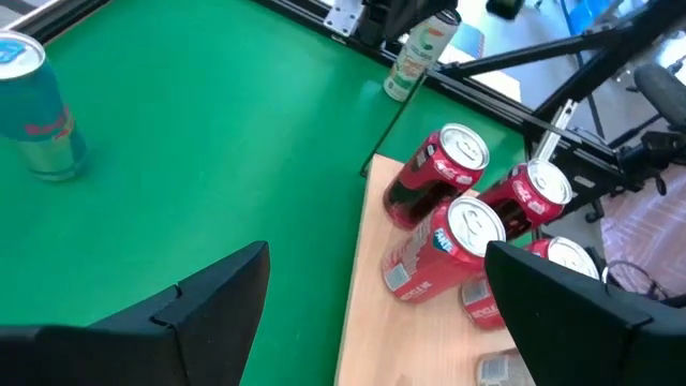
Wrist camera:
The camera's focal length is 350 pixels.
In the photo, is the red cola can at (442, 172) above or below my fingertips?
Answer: Above.
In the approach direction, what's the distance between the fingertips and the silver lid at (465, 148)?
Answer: 23.6 cm.
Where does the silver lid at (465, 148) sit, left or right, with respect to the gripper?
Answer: Right.
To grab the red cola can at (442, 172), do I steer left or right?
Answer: Right.
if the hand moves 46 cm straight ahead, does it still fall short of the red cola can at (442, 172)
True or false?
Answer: False.
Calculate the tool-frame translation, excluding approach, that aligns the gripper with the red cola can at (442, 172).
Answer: 8.1 cm right, then 3.6 cm down.
